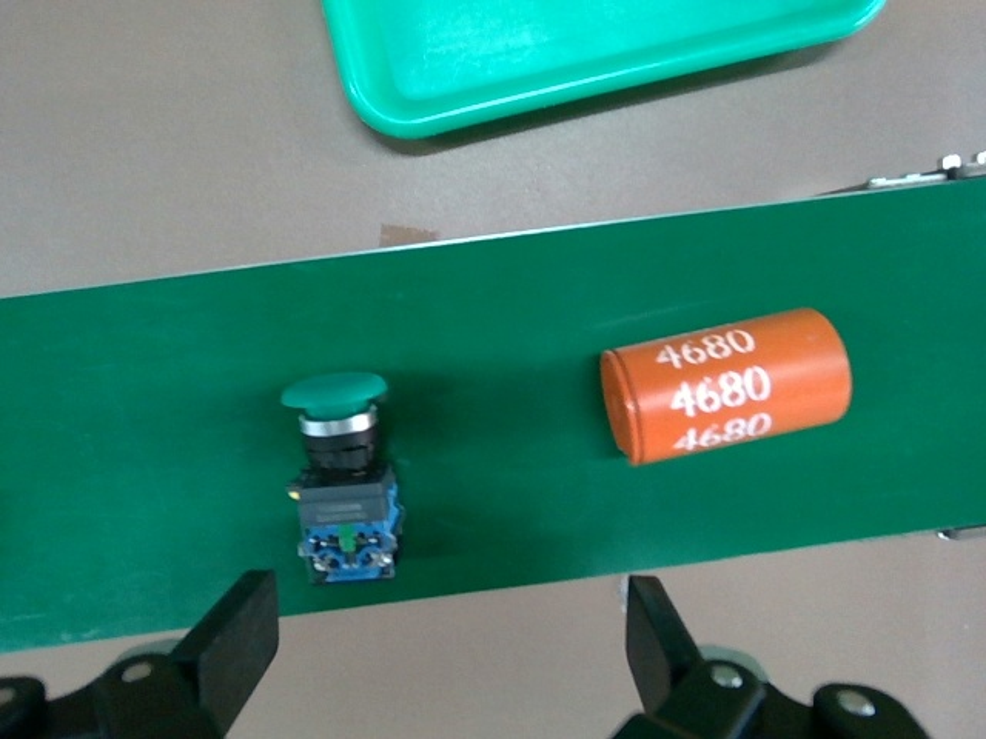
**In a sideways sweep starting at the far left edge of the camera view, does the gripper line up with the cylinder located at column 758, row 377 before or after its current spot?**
after

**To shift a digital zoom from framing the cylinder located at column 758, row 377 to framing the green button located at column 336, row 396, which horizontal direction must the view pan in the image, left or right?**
left

